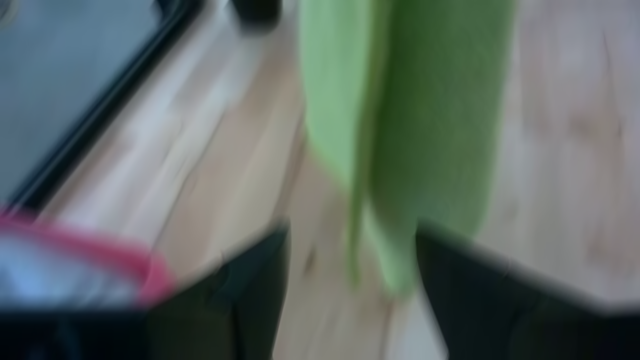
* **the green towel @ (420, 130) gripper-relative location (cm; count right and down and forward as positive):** (+2.8, -3.1, +3.0)
